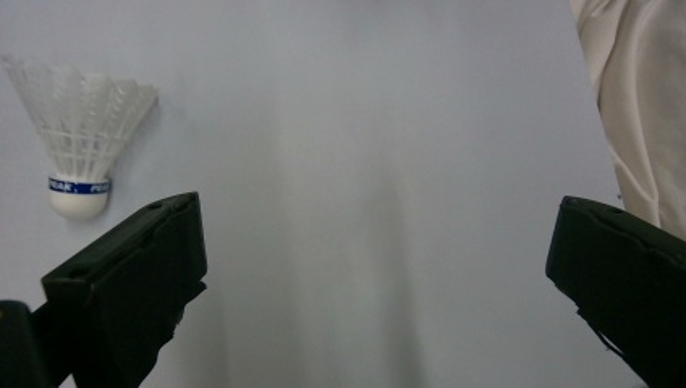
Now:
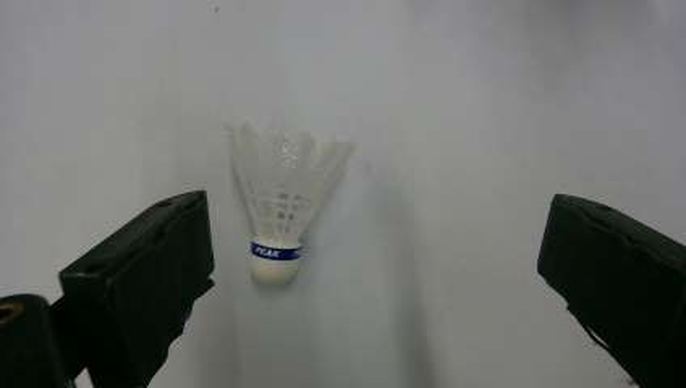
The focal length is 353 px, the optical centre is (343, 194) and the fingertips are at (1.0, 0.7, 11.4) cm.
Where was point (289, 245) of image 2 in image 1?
[94, 180]
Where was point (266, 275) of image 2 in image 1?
[68, 209]
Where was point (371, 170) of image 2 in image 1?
[183, 114]
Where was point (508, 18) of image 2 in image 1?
out of view
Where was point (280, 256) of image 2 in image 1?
[83, 190]
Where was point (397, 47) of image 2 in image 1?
out of view
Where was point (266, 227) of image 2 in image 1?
[65, 162]
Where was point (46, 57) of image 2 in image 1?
out of view
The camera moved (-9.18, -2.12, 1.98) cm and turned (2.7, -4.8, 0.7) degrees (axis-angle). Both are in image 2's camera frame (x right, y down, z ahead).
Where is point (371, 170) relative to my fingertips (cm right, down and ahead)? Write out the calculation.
In image 1: (183, 114)
Lens distortion: small
With the camera's turn undone = (183, 114) rotated by (-2.7, 4.8, -0.7) degrees = (218, 135)
Shift in x = 218 − 371 = -153 px
Pixels from centre = 218 − 343 = -125 px
Depth = (focal length × move right − pixels from centre × move ahead) ÷ shift = (353 × (-9.18) − (-125) × 1.98) ÷ (-153) = (-3240.54 − (-247.5)) ÷ (-153) = -2993.04 ÷ (-153) = 19.6 cm
Right of the camera = (x − centre x) × depth ÷ focal length = (371 − 343) × 19.6 ÷ 353 = 1.6 cm
Down from the camera = (y − centre y) × depth ÷ focal length = (170 − 194) × 19.6 ÷ 353 = -1.3 cm
From the fingertips = (right, down, depth) − fingertips = (1.6, -1.3, 19.6) − (1.0, 0.7, 11.4) = (0.6, -2.0, 8.2) cm
Is that point where the fingertips would close? no
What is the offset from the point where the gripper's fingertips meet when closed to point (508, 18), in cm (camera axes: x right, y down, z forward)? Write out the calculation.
In image 1: out of view, so can't triangulate
Estimated depth ≈ 20.1 cm
Right of the camera = (x − centre x) × depth ÷ focal length = (508 − 343) × 20.1 ÷ 353 = 9.4 cm
Down from the camera = (y − centre y) × depth ÷ focal length = (18 − 194) × 20.1 ÷ 353 = -10.0 cm
From the fingertips = (right, down, depth) − fingertips = (9.4, -10.0, 20.1) − (1.0, 0.7, 11.4) = (8.4, -10.7, 8.7) cm
Is that point where the fingertips would close? no
